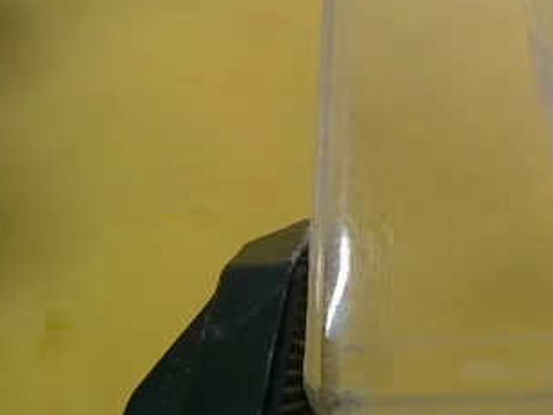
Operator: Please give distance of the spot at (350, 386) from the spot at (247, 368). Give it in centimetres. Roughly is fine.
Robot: Approximately 2 centimetres.
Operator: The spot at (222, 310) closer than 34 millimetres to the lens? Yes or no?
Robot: No
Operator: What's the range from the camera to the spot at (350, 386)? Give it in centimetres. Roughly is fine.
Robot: The depth is 8 centimetres.
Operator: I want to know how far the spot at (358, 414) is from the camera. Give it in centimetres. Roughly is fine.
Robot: The camera is 7 centimetres from the spot at (358, 414).
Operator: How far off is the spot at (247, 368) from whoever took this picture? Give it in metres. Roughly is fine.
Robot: About 0.07 metres.
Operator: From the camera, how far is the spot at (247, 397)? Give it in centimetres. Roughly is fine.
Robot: I'd say 6 centimetres.
